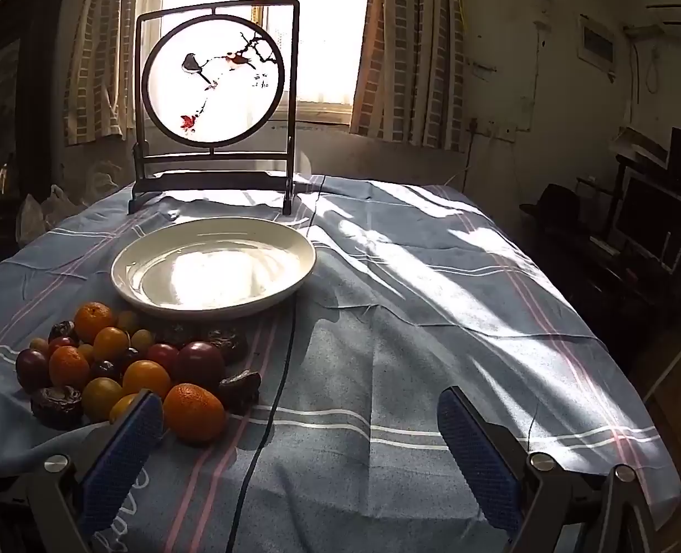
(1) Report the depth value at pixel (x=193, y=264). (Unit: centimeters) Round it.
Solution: Looks like 42 cm.
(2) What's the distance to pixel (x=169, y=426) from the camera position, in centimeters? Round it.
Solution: Around 19 cm.
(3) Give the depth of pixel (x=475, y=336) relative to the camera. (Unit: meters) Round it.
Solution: Approximately 0.35 m.
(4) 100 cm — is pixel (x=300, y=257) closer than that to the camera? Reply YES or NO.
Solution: YES
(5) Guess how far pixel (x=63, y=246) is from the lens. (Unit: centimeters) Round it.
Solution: Maybe 45 cm.
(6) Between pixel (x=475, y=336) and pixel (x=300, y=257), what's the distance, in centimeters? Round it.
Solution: I'd say 24 cm.
